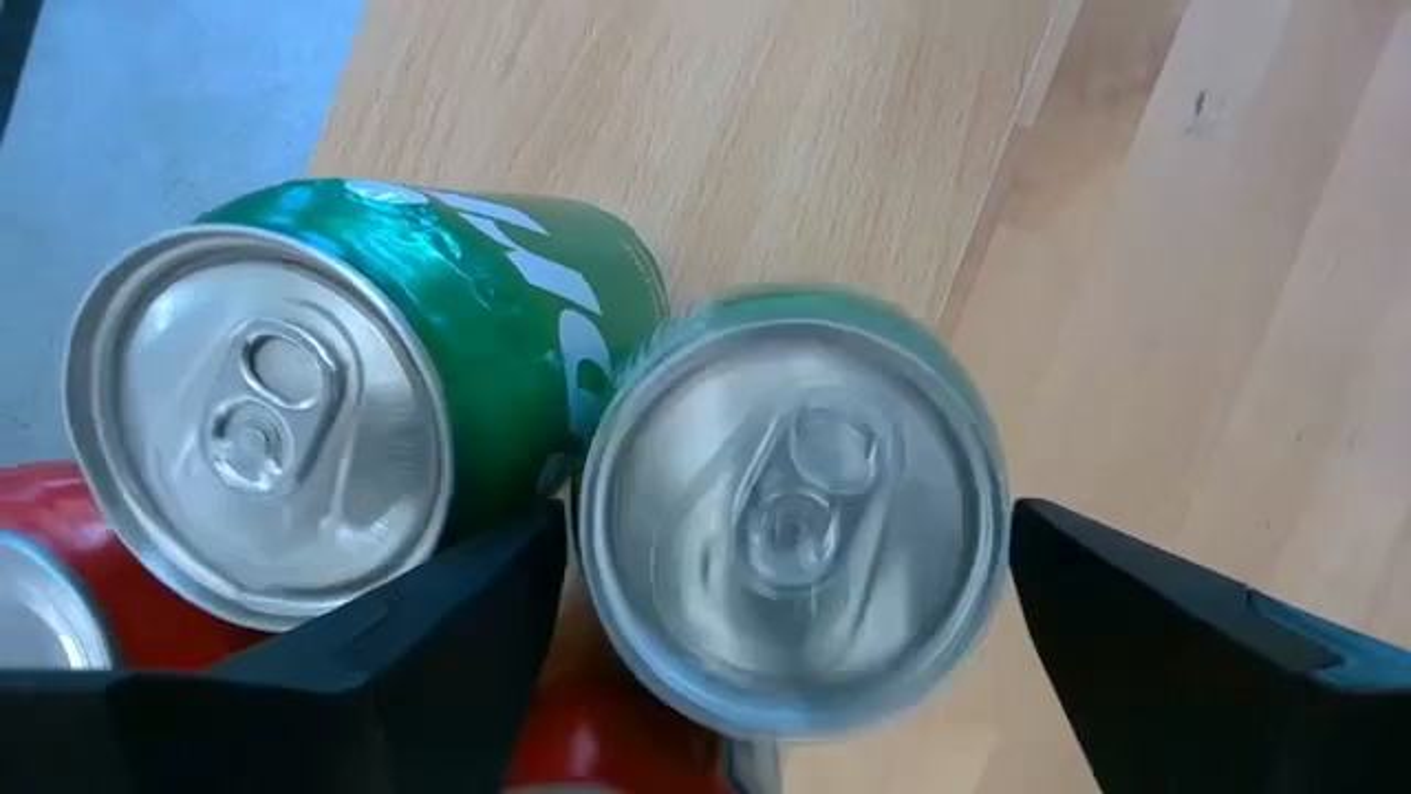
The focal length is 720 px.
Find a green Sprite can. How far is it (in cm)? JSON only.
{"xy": [349, 349], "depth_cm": 9.2}
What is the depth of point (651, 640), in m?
0.093
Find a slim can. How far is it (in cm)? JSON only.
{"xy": [796, 499], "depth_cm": 9.0}
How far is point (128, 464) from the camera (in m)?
0.098
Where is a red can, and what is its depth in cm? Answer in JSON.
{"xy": [164, 636], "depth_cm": 10.6}
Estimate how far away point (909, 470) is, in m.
0.090
